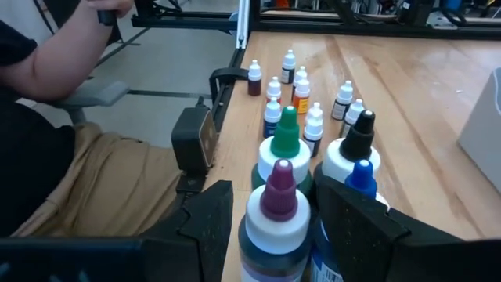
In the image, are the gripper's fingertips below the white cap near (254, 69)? Yes
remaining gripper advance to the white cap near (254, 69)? 25.6 cm
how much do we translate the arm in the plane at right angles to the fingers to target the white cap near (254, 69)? Left: 0.7 cm / up: 2.6 cm
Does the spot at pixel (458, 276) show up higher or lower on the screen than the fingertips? Lower
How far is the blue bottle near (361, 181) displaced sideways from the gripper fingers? Right: 3.5 cm
